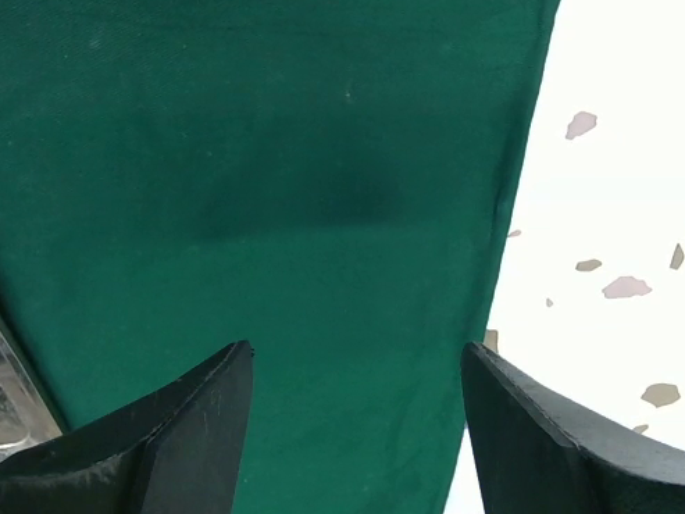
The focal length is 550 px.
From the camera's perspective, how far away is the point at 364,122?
174mm

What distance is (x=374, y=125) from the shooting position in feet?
0.572

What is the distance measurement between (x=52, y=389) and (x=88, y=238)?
0.254ft

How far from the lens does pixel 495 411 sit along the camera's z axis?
0.360 feet

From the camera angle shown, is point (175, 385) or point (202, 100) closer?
point (175, 385)

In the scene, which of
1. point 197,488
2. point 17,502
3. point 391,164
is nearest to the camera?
point 17,502

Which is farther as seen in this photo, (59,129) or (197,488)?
(59,129)

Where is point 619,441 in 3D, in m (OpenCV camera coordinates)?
(0.041, 0.027, 0.078)

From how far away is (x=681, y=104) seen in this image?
0.587ft

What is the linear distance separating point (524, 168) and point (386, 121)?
5.2cm

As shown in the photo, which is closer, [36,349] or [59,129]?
[59,129]

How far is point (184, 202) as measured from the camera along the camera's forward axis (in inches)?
7.24

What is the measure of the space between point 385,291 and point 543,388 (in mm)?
107

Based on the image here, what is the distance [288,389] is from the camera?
23.1 centimetres

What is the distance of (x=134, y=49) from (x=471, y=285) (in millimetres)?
138

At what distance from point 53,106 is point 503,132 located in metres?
0.138

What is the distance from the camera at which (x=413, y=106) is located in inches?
6.76

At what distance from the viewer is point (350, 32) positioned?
0.160m

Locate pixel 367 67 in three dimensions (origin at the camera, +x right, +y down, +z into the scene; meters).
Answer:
(0.008, -0.056, 0.165)

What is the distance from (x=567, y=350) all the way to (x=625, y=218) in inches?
2.57

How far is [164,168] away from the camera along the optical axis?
0.583 ft

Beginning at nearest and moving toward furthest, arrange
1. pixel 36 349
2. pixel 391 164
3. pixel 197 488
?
pixel 197 488 < pixel 391 164 < pixel 36 349

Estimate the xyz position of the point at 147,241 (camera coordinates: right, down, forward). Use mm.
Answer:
(-67, -5, 191)
